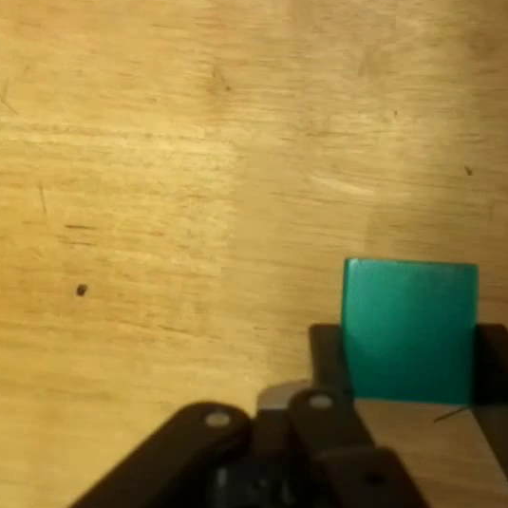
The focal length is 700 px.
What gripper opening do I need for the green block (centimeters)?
3.1
